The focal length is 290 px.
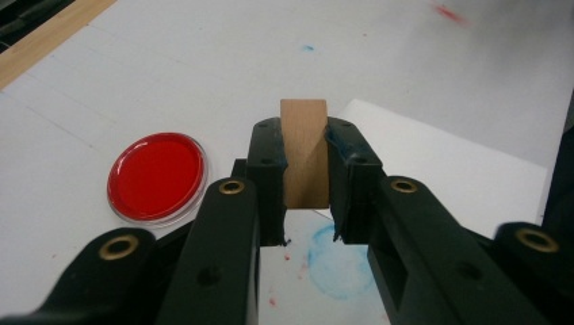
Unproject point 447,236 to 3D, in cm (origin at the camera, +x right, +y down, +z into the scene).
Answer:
(3.3, 1.5, 6.1)

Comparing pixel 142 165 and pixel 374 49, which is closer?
pixel 142 165

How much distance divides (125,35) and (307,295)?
34.3 cm

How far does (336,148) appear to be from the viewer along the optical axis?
9.4cm

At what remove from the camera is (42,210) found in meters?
0.239

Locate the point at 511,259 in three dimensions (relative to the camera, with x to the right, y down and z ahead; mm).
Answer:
(46, 20, 60)

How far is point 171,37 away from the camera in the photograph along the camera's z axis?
1.081ft

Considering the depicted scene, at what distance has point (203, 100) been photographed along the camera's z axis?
28.0 centimetres

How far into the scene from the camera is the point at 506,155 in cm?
22.3

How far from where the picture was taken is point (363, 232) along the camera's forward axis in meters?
0.088

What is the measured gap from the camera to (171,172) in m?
0.229

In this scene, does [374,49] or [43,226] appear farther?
[374,49]

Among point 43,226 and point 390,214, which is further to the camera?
point 43,226

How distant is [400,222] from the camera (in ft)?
0.217

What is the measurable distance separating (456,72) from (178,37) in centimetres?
29.0

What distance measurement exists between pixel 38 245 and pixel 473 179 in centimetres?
33.2

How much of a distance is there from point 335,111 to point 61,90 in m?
0.286

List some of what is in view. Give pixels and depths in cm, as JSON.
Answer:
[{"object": "glossy red plastic dish", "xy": [157, 178], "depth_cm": 22.8}, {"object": "smooth bare wooden block", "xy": [303, 153], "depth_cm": 10.3}]
